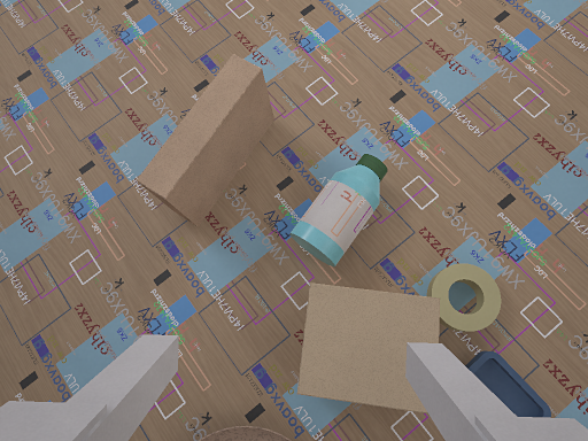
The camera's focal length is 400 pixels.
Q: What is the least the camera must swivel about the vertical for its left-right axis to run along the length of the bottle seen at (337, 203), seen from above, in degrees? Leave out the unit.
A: 54
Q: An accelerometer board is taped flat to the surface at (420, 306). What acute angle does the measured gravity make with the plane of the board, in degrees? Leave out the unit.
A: 90
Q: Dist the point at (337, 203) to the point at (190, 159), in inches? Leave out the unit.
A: 5
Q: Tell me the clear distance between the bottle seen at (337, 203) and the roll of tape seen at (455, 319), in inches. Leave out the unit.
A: 3
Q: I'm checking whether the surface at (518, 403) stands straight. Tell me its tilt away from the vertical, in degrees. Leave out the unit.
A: 90
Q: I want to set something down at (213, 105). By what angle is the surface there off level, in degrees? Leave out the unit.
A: 0
